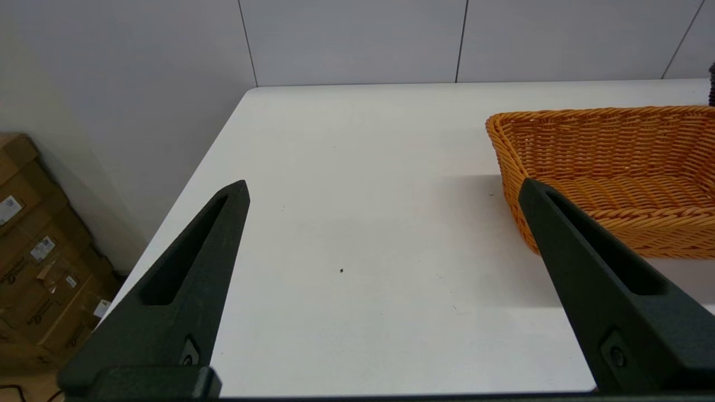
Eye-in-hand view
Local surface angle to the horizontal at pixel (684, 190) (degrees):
6°
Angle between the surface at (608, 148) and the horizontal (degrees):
80°
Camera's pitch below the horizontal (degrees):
41°
